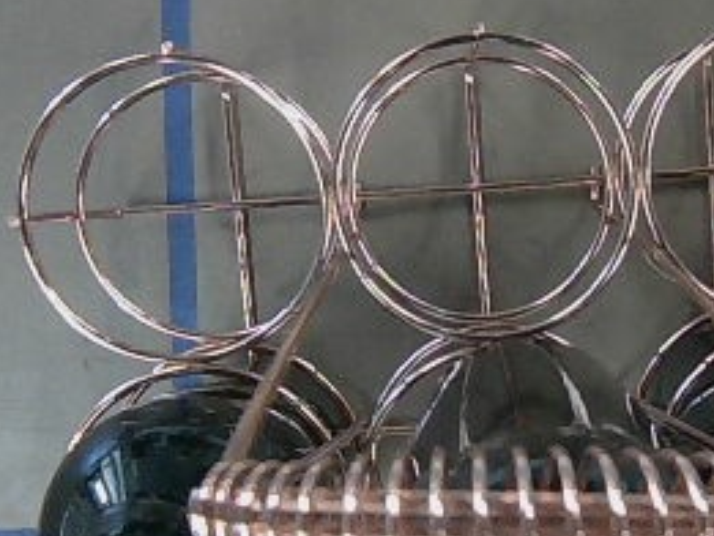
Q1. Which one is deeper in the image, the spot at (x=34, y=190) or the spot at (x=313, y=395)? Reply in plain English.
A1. The spot at (x=34, y=190) is further away.

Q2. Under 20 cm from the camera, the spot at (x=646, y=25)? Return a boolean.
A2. false

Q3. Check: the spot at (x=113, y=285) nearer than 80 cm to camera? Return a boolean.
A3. true

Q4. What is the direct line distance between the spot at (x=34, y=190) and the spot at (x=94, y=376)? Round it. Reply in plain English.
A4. 7 cm

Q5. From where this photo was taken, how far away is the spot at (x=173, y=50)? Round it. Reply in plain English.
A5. About 46 cm from the camera.

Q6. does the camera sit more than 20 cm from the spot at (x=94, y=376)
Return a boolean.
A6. true

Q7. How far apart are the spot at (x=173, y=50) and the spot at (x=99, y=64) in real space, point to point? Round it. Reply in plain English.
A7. Straight line: 3 cm.

